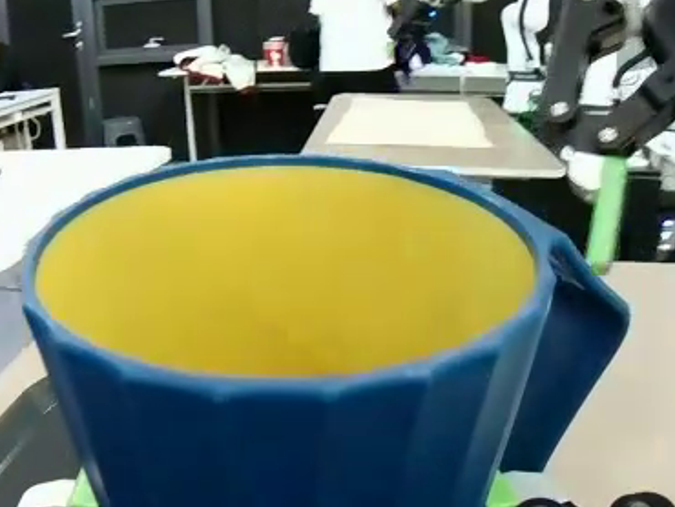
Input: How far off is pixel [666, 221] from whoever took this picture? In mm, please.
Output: It's 2319 mm away.
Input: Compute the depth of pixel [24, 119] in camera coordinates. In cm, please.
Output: 365.4 cm, roughly.
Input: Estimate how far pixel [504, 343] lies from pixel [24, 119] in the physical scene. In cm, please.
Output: Close to 414.5 cm.
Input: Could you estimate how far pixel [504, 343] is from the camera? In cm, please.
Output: It's about 7.2 cm away.
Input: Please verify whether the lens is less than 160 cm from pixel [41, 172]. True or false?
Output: true
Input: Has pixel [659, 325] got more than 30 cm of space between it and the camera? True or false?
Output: true
